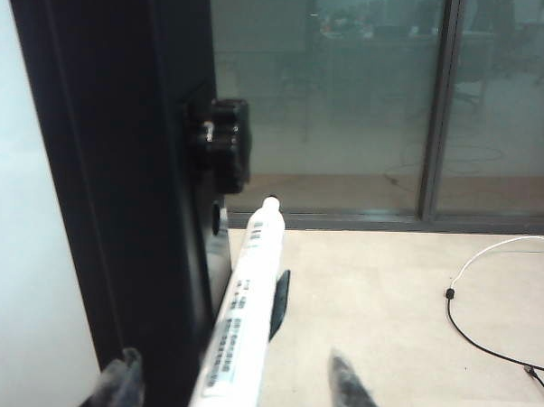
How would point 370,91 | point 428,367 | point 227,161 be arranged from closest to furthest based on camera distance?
point 227,161 < point 428,367 < point 370,91

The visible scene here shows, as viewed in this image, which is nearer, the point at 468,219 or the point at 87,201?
the point at 87,201

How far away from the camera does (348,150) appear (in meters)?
1.762

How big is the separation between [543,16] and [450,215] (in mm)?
847

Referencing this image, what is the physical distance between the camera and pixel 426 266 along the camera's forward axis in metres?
1.677

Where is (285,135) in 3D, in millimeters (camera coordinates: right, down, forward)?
(56, -289, 1750)

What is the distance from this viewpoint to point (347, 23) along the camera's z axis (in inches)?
61.04

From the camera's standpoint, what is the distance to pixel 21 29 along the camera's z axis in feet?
0.261

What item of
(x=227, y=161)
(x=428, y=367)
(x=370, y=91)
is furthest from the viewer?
(x=370, y=91)

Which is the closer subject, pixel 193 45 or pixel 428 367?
pixel 193 45

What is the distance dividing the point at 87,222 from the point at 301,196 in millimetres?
1784

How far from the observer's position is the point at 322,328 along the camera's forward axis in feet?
4.435

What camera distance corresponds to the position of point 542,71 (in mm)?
1579

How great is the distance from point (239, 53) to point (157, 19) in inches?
64.85

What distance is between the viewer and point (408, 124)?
170.0 cm

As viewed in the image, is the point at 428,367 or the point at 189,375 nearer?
the point at 189,375

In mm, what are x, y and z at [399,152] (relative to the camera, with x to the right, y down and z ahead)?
(545, -220, 1753)

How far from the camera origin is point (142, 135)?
79mm

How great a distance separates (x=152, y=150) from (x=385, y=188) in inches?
71.93

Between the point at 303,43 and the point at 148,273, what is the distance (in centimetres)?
162.9

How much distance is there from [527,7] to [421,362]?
1303 millimetres

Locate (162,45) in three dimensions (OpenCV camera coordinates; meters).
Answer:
(-0.019, -0.028, 0.073)

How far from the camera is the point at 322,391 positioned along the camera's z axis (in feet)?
3.739
